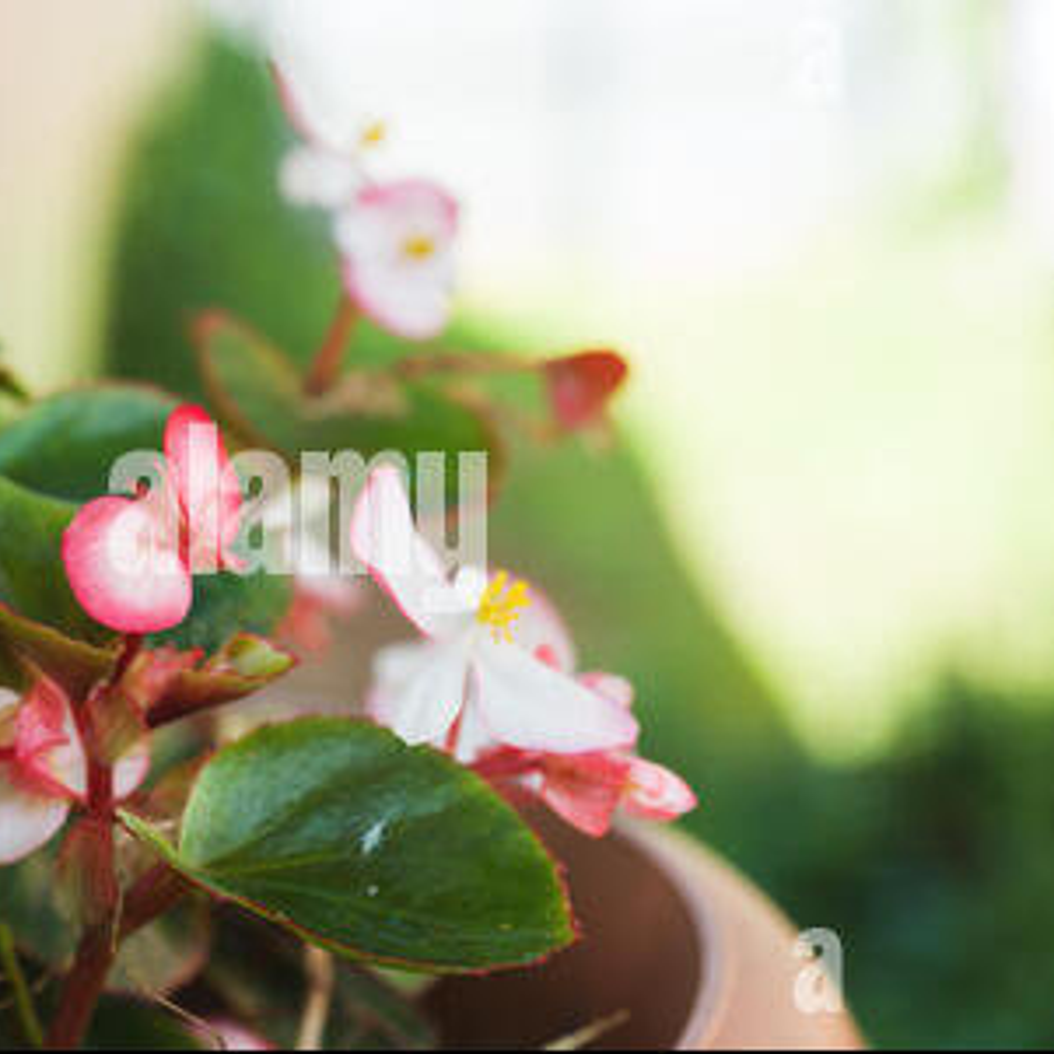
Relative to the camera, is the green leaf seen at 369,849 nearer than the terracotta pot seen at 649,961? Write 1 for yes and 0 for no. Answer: 1
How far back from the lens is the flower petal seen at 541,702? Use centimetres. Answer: 27.0 centimetres
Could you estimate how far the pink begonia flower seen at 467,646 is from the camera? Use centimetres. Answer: 27.4 centimetres
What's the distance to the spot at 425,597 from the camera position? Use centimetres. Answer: 27.0 centimetres
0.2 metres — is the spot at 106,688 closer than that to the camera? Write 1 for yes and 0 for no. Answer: 0
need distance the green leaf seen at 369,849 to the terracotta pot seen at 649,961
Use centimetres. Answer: 9.5 centimetres
